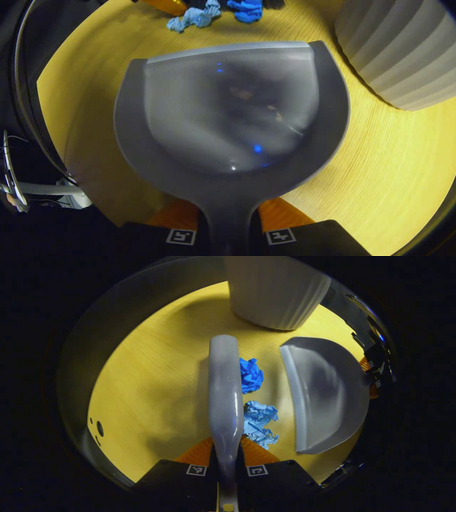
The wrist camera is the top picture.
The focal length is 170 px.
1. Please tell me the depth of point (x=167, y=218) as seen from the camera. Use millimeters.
89
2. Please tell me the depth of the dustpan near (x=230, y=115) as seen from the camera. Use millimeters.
148
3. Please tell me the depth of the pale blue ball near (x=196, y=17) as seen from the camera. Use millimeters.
160
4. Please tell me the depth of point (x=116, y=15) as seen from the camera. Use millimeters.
216
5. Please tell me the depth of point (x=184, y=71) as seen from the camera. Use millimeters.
153
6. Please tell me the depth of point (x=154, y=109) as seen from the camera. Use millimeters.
155
